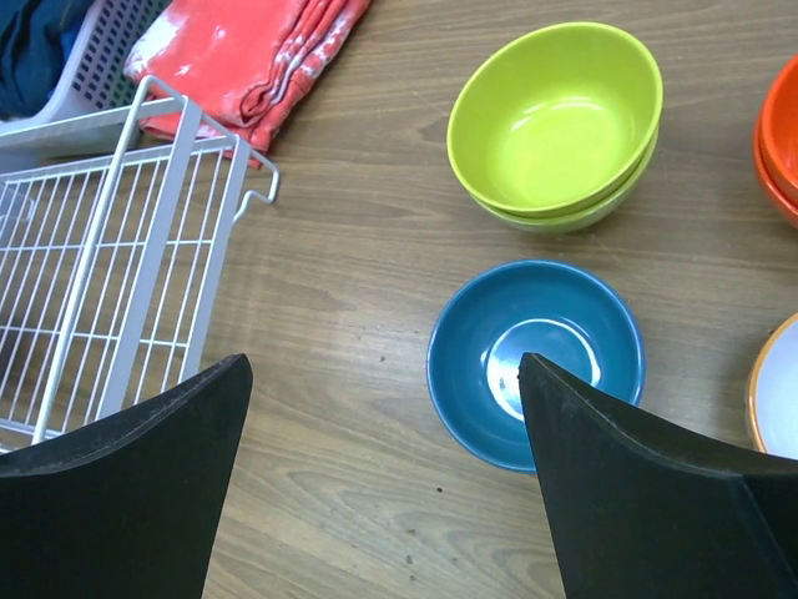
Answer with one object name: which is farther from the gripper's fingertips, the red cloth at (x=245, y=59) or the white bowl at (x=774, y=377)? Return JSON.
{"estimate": "red cloth"}
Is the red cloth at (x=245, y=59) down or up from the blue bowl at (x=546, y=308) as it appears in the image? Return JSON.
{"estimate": "up"}
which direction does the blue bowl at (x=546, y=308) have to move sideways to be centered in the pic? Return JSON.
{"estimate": "left"}
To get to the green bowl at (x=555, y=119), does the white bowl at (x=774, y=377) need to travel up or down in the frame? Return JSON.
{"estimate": "up"}
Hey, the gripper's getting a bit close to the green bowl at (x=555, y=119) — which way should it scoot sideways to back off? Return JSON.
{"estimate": "left"}
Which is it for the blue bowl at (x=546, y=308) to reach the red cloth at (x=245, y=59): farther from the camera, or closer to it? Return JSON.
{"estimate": "farther"}
